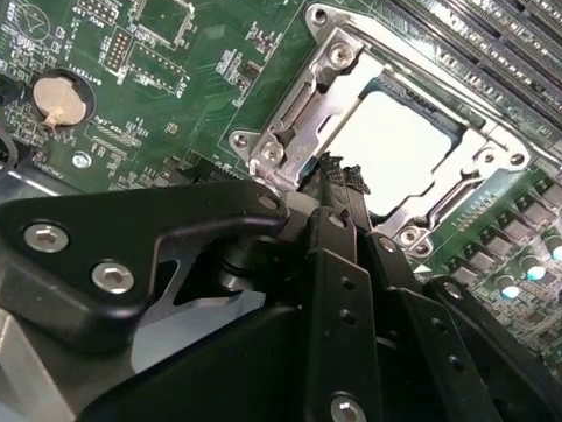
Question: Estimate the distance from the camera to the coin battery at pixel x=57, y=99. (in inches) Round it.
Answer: 7 inches.

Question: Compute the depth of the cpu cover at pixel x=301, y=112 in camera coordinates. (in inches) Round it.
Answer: 7 inches.

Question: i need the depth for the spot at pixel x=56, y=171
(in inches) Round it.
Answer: 8 inches.

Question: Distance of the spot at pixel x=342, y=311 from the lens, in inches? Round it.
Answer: 3 inches.

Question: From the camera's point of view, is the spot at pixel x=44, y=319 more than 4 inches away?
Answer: Nope.

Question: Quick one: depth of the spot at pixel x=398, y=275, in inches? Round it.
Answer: 4 inches.

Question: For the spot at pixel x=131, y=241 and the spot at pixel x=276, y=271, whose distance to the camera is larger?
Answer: The spot at pixel x=276, y=271.

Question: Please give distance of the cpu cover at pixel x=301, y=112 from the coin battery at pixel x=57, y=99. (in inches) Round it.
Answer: 4 inches.

